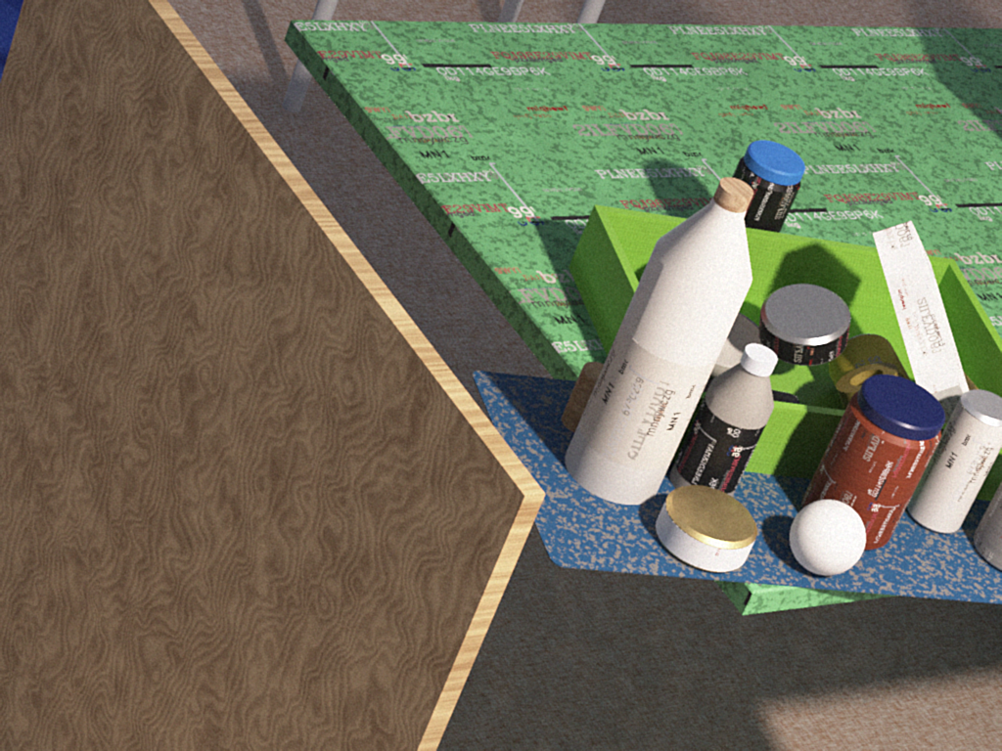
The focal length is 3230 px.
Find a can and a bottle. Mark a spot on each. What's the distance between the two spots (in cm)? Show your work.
Can: pixel (804, 325), depth ≈ 304.0 cm
Bottle: pixel (728, 424), depth ≈ 283.5 cm
Difference in the image plane ≈ 12.5 cm
Depth difference = 304.0 − 283.5 = 20.5 cm
Total distance = √(difference in the image plane² + depth difference²) = √(12.5² + 20.5²) = 24.0 cm
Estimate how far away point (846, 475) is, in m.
2.865
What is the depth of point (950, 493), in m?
2.943
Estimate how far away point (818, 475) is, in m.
2.900
